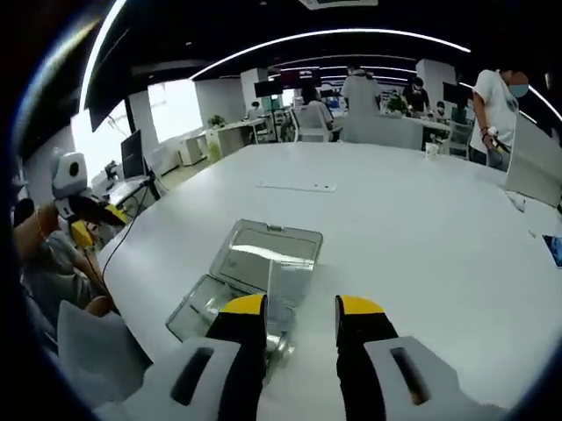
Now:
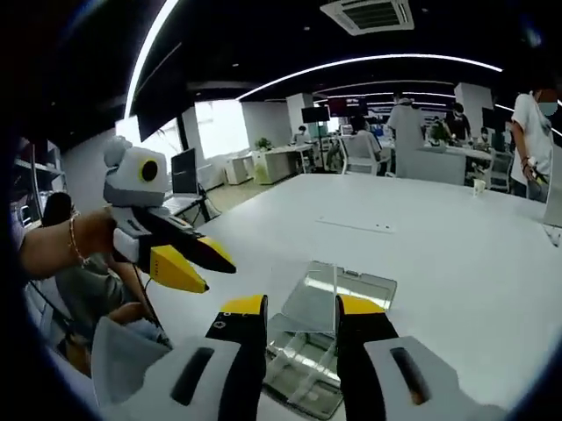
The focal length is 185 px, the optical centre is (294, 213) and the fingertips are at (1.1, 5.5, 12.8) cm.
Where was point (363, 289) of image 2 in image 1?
[288, 246]
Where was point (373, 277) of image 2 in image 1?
[297, 230]
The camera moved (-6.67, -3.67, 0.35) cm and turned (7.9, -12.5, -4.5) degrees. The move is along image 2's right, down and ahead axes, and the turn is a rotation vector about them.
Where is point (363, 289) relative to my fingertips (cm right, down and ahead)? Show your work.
In image 1: (288, 246)
Lens distortion: too large to triangulate
Depth by eye ~ 26.6 cm
Right of the camera ~ 11.0 cm
Down from the camera ~ 12.4 cm
Offset = (right, down, depth) - fingertips = (11.0, 12.4, 26.6) - (1.1, 5.5, 12.8) = (9.9, 6.9, 13.8) cm
Between the fingers? no
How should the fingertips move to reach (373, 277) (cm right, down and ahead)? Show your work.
In image 1: (297, 230)
Lens distortion: too large to triangulate
Depth by eye ~ 27.6 cm
Right of the camera ~ 13.2 cm
Down from the camera ~ 10.7 cm
Offset = (right, down, depth) - fingertips = (13.2, 10.7, 27.6) - (1.1, 5.5, 12.8) = (12.1, 5.2, 14.8) cm
Between the fingers? no
